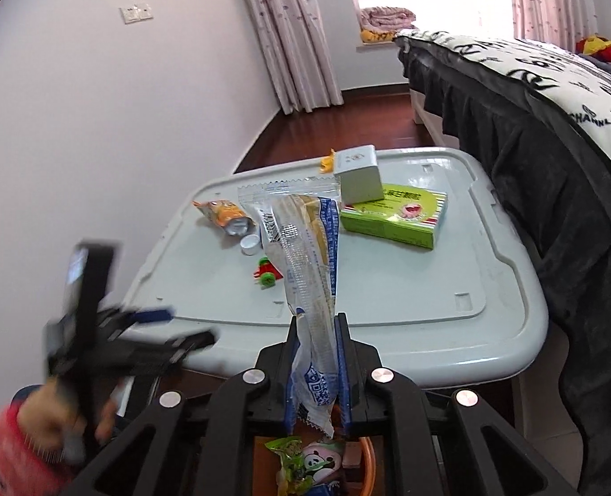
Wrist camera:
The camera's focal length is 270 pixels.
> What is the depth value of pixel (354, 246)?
14.7 in
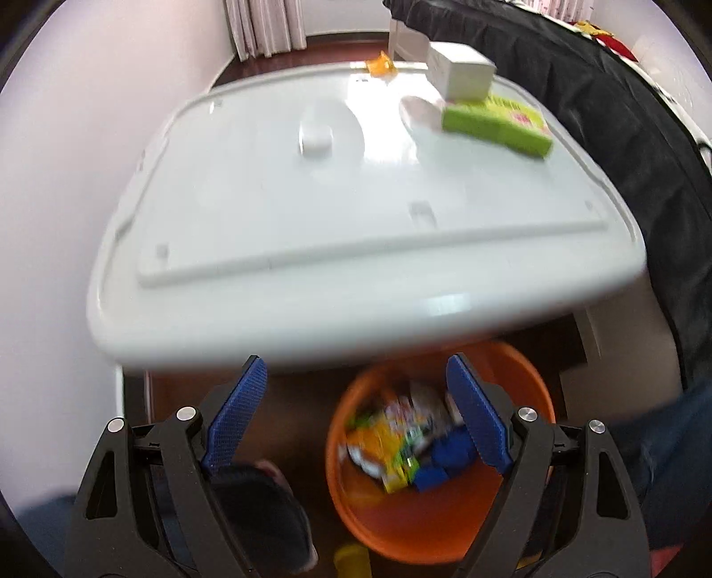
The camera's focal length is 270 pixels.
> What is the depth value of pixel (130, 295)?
6.9 in
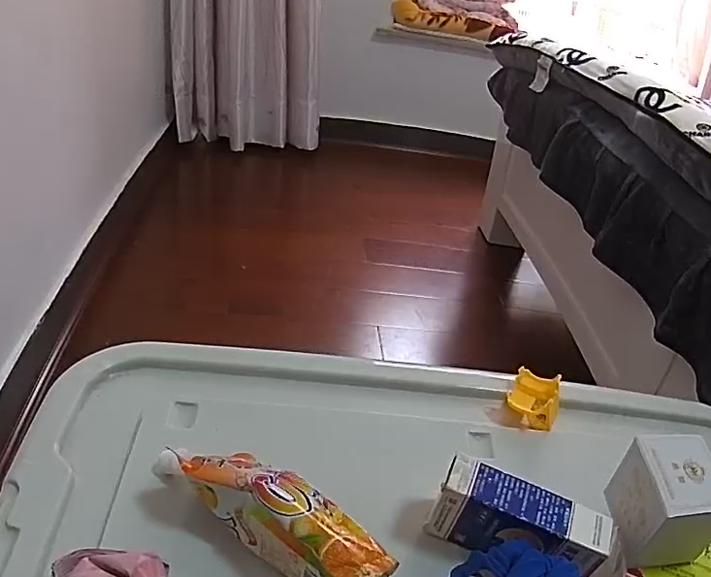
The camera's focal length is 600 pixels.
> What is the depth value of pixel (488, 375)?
19.5 in
